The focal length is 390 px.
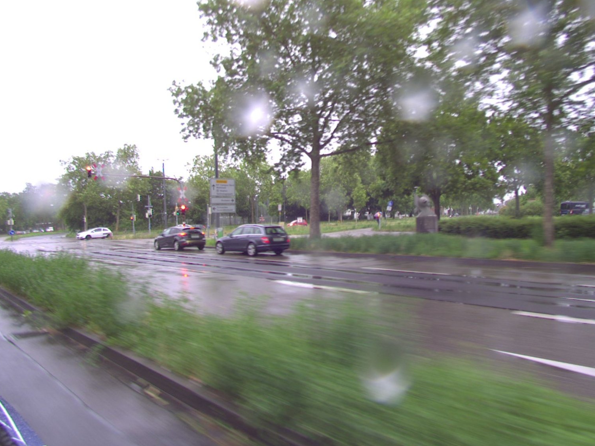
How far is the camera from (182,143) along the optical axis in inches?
904

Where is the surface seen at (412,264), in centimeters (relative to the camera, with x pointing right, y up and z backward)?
(452, -158, -1520)

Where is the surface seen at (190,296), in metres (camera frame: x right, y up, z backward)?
(-9.01, -6.02, -34.03)

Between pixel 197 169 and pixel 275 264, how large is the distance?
52.9 m

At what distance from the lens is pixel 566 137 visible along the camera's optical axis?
1622 cm

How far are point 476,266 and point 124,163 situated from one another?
6374 cm

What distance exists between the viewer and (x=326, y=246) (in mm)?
21823

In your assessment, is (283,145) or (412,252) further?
(283,145)

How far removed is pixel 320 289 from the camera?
73.6ft

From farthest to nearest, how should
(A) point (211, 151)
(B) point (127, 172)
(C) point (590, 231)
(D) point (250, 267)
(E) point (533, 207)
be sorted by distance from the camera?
(B) point (127, 172) > (E) point (533, 207) > (A) point (211, 151) > (C) point (590, 231) > (D) point (250, 267)

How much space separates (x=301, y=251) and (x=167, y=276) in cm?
841

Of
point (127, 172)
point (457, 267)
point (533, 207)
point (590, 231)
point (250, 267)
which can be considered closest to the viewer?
point (457, 267)

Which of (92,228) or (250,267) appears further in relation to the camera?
(92,228)

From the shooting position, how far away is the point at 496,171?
3619cm

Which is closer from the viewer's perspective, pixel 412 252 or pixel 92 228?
pixel 412 252

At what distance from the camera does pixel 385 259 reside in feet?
53.7

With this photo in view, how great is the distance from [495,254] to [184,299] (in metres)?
26.6

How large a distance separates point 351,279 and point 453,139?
1243 centimetres

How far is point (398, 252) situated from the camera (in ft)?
53.7

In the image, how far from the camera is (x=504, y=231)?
2241 centimetres

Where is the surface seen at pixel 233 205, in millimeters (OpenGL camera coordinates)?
(-4974, 1357, -31165)

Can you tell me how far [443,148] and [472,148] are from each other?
171 cm

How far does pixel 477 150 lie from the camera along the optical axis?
20.5 m
